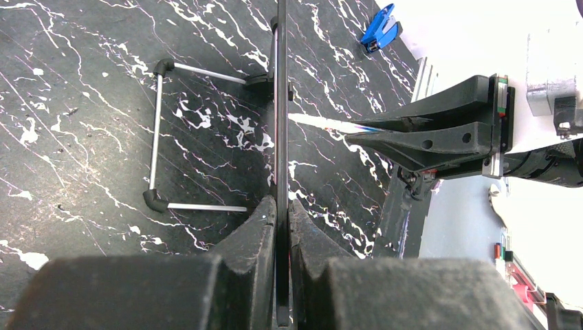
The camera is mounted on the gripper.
the blue clip at <379, 27> distance from lens = 584 millimetres
lens-to-point at <533, 232> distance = 834 millimetres
which nearer the point at <531, 69> or the point at <123, 199> = the point at <531, 69>
est. distance the blue clip at <379, 27> to the point at <533, 232> = 736 millimetres
lens-to-point at <130, 130> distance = 277 millimetres
further back: the point at <100, 165> or the point at <325, 110> = the point at <325, 110>
